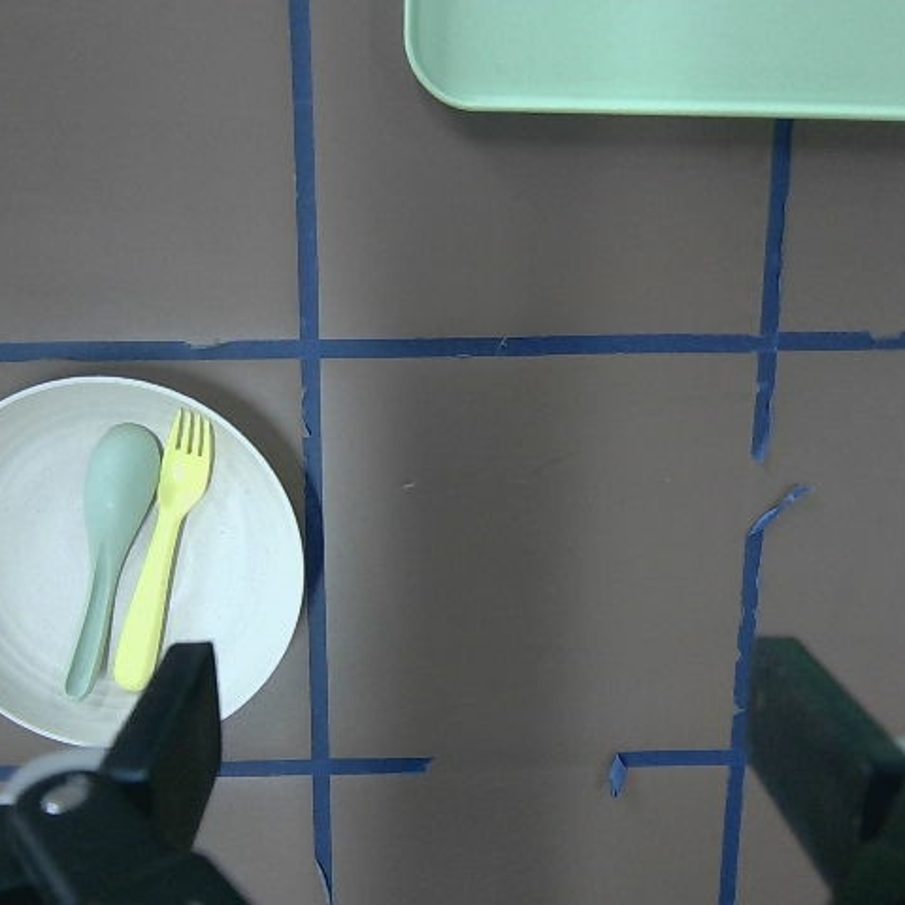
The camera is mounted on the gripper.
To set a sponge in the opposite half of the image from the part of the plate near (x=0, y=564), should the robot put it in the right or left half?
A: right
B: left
A
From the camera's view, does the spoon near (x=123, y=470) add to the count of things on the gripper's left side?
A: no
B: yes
B
